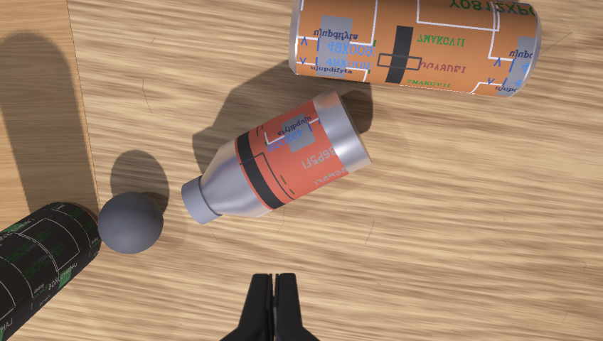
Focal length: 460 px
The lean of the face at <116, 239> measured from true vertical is 81°.
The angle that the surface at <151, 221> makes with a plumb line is 26°.
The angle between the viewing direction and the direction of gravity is 16°.
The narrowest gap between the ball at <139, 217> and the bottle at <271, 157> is 28 mm.
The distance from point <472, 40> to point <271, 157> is 126 mm.
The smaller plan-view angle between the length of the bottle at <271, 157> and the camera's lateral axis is 28°.
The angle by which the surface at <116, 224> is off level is 21°.
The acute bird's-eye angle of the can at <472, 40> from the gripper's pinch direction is 7°.
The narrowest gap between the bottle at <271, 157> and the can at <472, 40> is 5 mm.
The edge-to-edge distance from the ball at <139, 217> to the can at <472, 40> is 132 mm.
